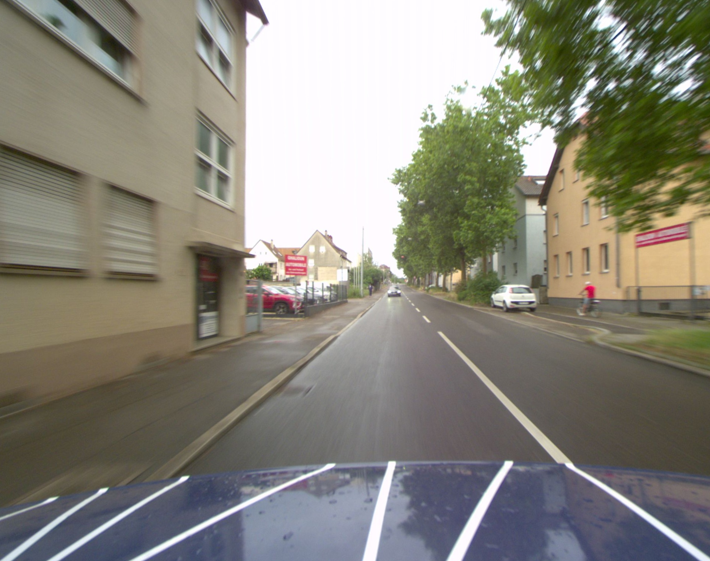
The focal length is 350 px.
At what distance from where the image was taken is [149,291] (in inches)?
260

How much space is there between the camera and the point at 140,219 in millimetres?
6556

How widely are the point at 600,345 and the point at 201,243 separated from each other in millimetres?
9697

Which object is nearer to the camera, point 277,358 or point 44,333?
point 44,333

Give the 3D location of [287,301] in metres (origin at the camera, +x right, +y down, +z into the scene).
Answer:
(-3.30, 1.13, 18.27)

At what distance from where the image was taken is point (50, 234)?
4.93m

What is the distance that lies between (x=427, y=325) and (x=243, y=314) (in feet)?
23.2

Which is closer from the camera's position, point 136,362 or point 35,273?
point 35,273

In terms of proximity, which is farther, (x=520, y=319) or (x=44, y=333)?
(x=520, y=319)

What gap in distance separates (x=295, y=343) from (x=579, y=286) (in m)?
19.0

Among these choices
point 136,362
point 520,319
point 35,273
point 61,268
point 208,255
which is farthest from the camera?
point 520,319

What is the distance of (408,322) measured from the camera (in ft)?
49.4

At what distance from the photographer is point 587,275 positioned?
19386 mm

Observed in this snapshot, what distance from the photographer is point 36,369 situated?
184 inches

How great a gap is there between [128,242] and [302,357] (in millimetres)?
4002

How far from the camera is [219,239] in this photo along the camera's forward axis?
9150 mm

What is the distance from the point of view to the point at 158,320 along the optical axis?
22.6 ft

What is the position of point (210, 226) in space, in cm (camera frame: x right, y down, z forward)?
(-337, -129, 876)

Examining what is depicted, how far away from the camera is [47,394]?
4794 millimetres

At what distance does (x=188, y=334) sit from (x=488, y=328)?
9.62m

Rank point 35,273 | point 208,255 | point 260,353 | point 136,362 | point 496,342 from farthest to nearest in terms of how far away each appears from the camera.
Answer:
point 496,342, point 260,353, point 208,255, point 136,362, point 35,273

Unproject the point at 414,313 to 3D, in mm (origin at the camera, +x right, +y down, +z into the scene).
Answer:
(3618, 1914, 19775)

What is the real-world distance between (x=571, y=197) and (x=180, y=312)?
23.4 meters
